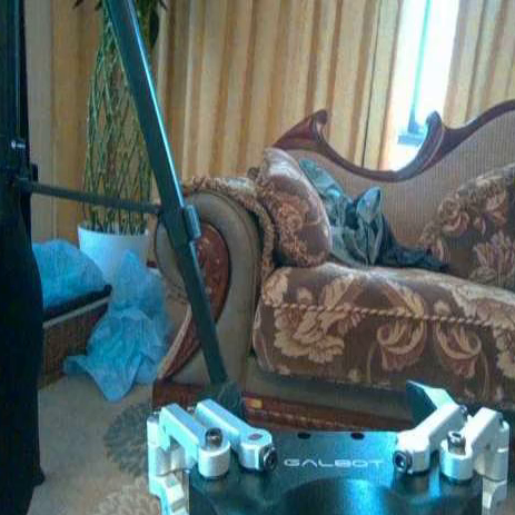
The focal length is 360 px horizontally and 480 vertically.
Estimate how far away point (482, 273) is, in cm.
154.6
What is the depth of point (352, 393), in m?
1.086
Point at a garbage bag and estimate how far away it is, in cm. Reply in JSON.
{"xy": [70, 275], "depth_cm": 134.2}
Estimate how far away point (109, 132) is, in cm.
185.1
